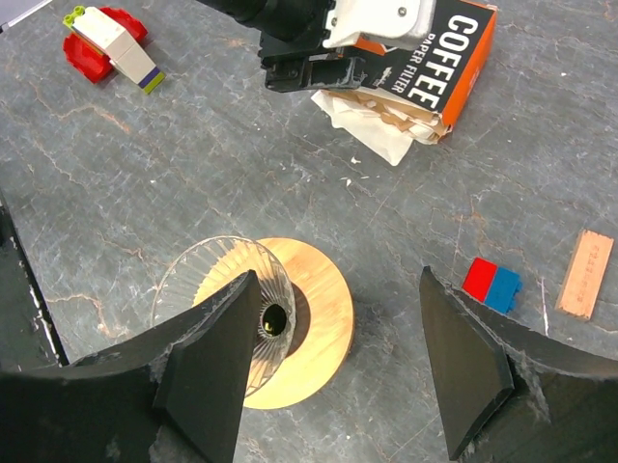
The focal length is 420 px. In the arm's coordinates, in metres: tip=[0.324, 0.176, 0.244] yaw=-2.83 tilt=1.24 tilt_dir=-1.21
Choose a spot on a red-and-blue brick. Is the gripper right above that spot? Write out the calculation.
Red-and-blue brick: at (491, 284)
Spot straight below the gripper: (378, 343)
Error right in the image ~ 0.095 m
Error up in the image ~ 0.042 m
Image right, in the arm's axes = (cos(yaw), sin(yaw)) = (cos(-2.83), sin(-2.83)) = (-0.952, -0.307)
Image up, in the arm's axes = (-sin(yaw), cos(yaw)) = (0.307, -0.952)
Move = error right * image right + error up * image up = 0.095 * (-0.952, -0.307) + 0.042 * (0.307, -0.952) = (-0.078, -0.069) m
Goal = tip + move = (0.324, 0.176) + (-0.078, -0.069) = (0.246, 0.107) m
Length of the move = sqrt((-0.078)**2 + (-0.069)**2) = 0.104 m
Lined up (within 0.02 m)? 0.104 >= 0.02, so no
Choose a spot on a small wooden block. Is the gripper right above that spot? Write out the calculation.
Small wooden block: at (594, 245)
Spot straight below the gripper: (378, 343)
Error right in the image ~ 0.187 m
Error up in the image ~ 0.075 m
Image right, in the arm's axes = (cos(yaw), sin(yaw)) = (cos(-2.83), sin(-2.83)) = (-0.952, -0.307)
Image up, in the arm's axes = (-sin(yaw), cos(yaw)) = (0.307, -0.952)
Move = error right * image right + error up * image up = 0.187 * (-0.952, -0.307) + 0.075 * (0.307, -0.952) = (-0.155, -0.129) m
Goal = tip + move = (0.324, 0.176) + (-0.155, -0.129) = (0.169, 0.047) m
Length of the move = sqrt((-0.155)**2 + (-0.129)**2) = 0.202 m
Lined up (within 0.02 m)? 0.202 >= 0.02, so no
